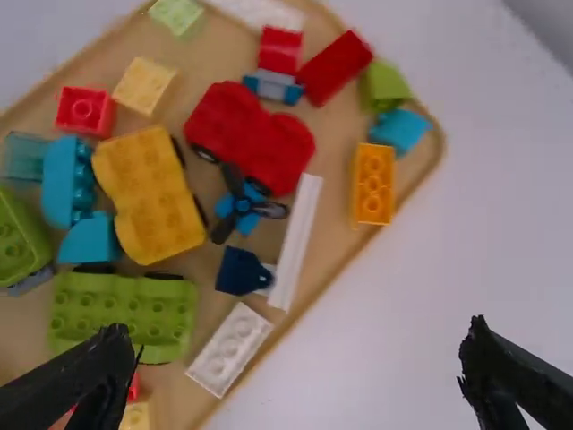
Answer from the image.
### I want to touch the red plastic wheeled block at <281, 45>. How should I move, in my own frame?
Approximately 1.1 cm left, 7.5 cm up and 25.4 cm forward.

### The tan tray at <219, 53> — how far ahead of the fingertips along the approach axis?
27.0 cm along the approach axis.

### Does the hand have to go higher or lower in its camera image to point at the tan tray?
Head up to aim at the tan tray.

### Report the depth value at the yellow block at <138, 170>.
It's about 25.1 cm away.

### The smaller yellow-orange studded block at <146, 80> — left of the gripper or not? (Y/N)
Y.

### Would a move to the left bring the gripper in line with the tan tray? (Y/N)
Y.

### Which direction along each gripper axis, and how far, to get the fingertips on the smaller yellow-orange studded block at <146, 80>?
The hand-frame displacement from the fingertips to the smaller yellow-orange studded block at <146, 80> is 12.0 cm left, 4.9 cm up and 23.0 cm forward.

